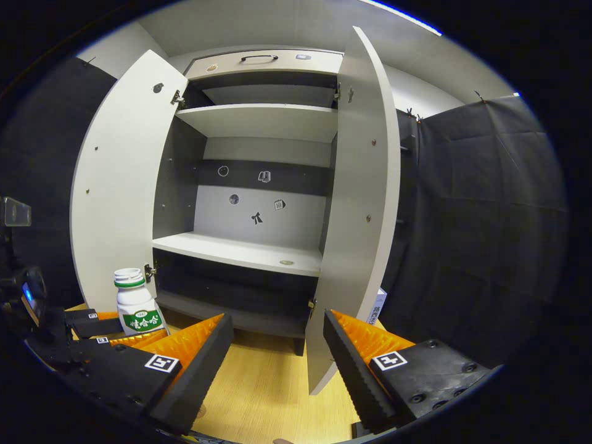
> please estimate depth for the spot at (386,205)
A rough figure will do. Tell me briefly.
Approximately 180 millimeters.
> I'd like to know the distance between the spot at (230,138) and the spot at (403,209). A rough figure will do. Tell me briefly.
approx 983 millimeters
> the spot at (432,247) or the spot at (230,138) nearer to camera
Tell me briefly.
The spot at (230,138), by the look of it.
> Tell which is farther away: the spot at (377,343) or the spot at (403,209). Answer in a sentence.
The spot at (403,209) is farther.
> Tell me the distance from the viewpoint to the spot at (388,131). A rough figure will do. Answer in a sentence.
It's 169 millimeters away.
